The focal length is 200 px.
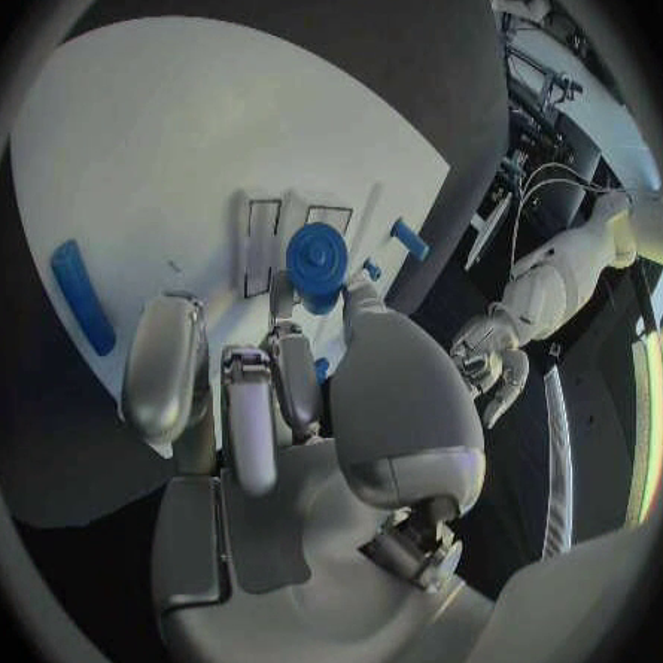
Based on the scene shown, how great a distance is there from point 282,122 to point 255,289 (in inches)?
3.30

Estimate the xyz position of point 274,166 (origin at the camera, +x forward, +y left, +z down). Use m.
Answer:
(0.094, 0.031, -0.074)

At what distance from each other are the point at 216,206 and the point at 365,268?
159 mm

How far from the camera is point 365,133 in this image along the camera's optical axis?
11.5 cm

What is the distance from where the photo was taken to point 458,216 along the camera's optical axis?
1.284 feet

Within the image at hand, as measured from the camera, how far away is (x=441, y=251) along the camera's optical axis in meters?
0.470

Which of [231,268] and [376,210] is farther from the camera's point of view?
[376,210]

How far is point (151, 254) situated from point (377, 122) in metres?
0.161

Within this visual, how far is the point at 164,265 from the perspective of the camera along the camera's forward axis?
3.29 inches

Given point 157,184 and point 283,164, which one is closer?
point 157,184

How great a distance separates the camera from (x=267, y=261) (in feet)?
0.390

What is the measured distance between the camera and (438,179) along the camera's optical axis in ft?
0.725

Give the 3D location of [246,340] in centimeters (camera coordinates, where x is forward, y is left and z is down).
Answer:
(17.2, 7.7, 0.7)

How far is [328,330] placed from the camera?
27.5 centimetres

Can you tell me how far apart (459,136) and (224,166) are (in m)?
0.287

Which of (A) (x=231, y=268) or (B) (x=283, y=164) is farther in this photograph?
(A) (x=231, y=268)

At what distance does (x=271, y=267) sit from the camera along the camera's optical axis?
0.408 feet
